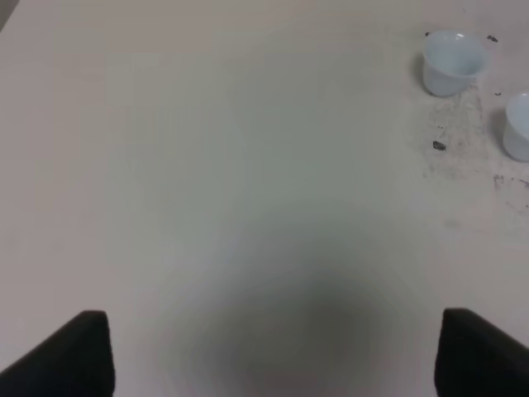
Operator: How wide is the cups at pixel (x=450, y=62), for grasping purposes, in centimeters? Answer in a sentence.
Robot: The breadth of the cups at pixel (x=450, y=62) is about 5.1 centimeters.
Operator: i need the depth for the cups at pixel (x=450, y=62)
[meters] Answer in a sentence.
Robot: The depth of the cups at pixel (x=450, y=62) is 0.461 meters.
